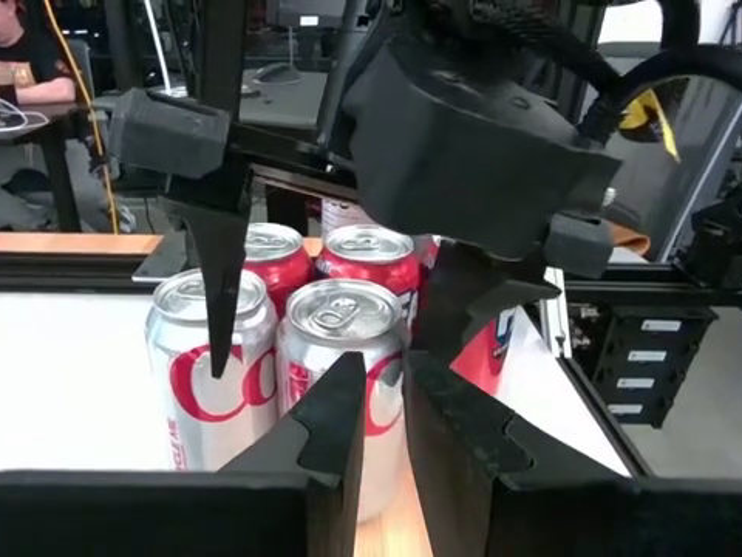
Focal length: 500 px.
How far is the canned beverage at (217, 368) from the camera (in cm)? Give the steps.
Real span ≈ 5.7 cm
Endpoints: (152, 370), (273, 368)
Apparent span = sqrt((273 - 152)^2 + (370 - 368)^2) = 121 px
Depth = focal length * real span / apparent span = 500 * 5.7 / 121 = 23.6 cm
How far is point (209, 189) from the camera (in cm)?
15.9
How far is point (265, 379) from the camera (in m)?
0.244
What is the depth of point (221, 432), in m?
0.245
